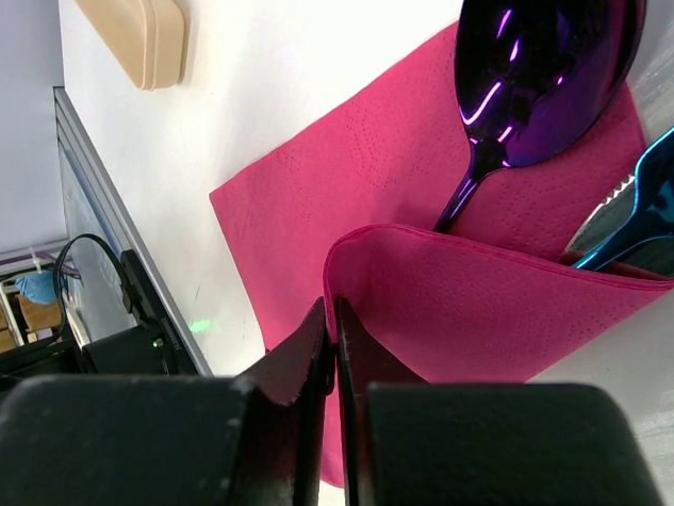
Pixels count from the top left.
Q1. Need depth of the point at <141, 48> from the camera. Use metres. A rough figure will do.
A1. The depth is 0.22 metres.

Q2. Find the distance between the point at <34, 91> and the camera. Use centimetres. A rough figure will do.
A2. Roughly 45 centimetres.

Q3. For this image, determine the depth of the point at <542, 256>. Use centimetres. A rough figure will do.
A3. Estimated at 11 centimetres.

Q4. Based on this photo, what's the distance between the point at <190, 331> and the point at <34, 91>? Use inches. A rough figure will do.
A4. Somewhere around 13 inches.

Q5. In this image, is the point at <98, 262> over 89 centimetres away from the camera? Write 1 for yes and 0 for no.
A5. 0

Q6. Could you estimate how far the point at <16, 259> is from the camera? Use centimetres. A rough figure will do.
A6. Estimated at 59 centimetres.

